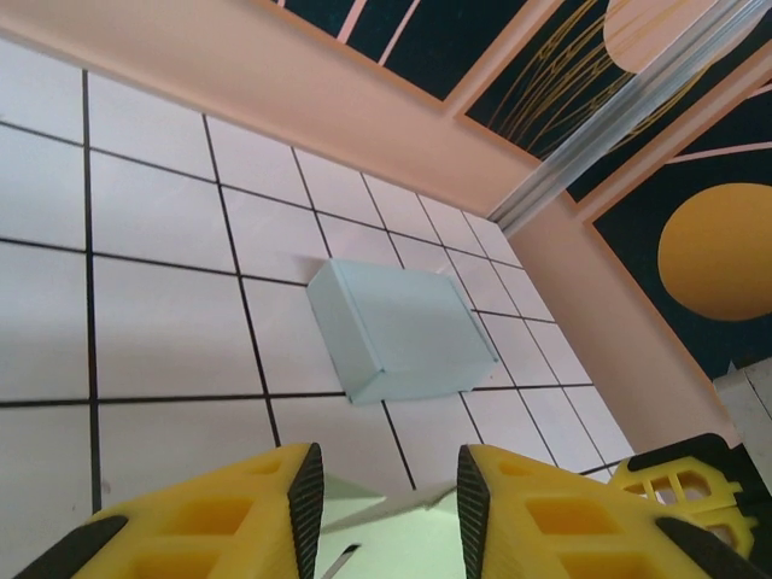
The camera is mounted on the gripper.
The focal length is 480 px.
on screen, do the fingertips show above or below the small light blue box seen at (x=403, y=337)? The fingertips appear below the small light blue box seen at (x=403, y=337) in the picture.
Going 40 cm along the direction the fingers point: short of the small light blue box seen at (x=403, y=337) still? No
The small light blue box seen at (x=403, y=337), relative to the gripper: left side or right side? With the gripper as reference, the small light blue box seen at (x=403, y=337) sits to the right.
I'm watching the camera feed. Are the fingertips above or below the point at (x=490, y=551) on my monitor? In the 2D image, the fingertips are above the point at (x=490, y=551).
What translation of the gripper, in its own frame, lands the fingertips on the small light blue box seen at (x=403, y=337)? Measured from the fingertips in the end effector's frame, the small light blue box seen at (x=403, y=337) lies 1.2 cm right, 12.2 cm down and 24.5 cm forward.
